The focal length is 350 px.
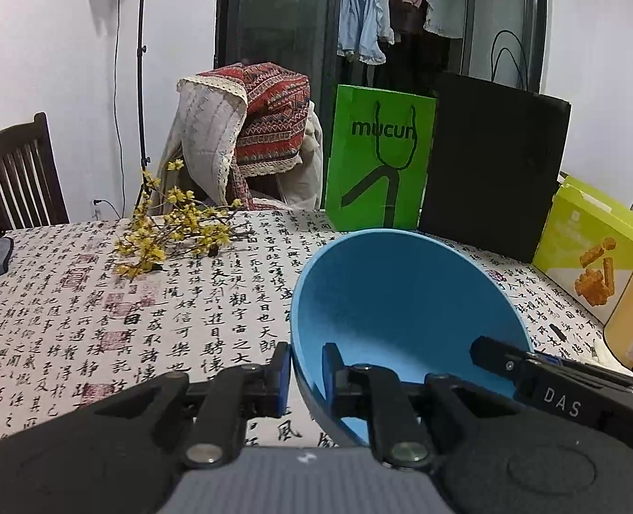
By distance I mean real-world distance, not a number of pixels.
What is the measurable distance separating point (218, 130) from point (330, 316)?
0.952 meters

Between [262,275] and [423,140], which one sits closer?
[262,275]

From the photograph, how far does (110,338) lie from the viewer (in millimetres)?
384

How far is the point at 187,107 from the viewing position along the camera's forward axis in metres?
1.077

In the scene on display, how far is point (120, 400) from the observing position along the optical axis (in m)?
0.074

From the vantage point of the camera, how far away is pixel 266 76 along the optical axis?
3.599 ft

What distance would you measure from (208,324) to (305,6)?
208.0 cm

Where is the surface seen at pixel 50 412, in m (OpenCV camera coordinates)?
(-0.287, 0.166, 0.268)

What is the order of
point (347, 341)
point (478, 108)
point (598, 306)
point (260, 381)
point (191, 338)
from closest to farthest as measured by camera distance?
point (260, 381) < point (347, 341) < point (191, 338) < point (598, 306) < point (478, 108)

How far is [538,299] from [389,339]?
0.457m

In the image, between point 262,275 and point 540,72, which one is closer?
point 262,275

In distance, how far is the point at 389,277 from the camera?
234mm

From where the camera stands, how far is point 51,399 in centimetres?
28.2

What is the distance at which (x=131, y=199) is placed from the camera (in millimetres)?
1765

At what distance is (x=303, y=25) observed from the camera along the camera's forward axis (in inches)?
70.83

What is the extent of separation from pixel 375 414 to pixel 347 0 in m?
3.039

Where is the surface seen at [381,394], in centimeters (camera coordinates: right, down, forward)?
(1.7, 3.6, 8.5)

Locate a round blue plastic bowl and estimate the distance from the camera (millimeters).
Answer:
(405, 308), 240 millimeters
